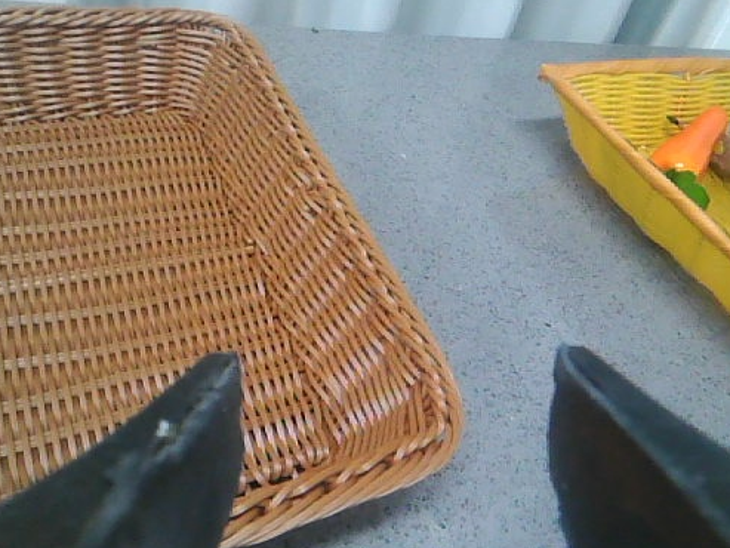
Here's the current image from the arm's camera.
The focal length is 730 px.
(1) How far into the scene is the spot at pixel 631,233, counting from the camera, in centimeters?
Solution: The depth is 51.0 centimeters.
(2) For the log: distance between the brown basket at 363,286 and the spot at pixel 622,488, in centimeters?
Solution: My estimate is 25.1 centimeters.
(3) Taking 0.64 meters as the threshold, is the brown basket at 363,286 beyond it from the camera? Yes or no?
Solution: no
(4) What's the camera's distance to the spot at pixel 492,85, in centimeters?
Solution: Somewhere near 62.2 centimeters.
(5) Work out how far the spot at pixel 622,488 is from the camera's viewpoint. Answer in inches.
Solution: Roughly 3.2 inches from the viewpoint.
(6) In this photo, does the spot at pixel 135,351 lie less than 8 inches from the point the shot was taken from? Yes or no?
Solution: no
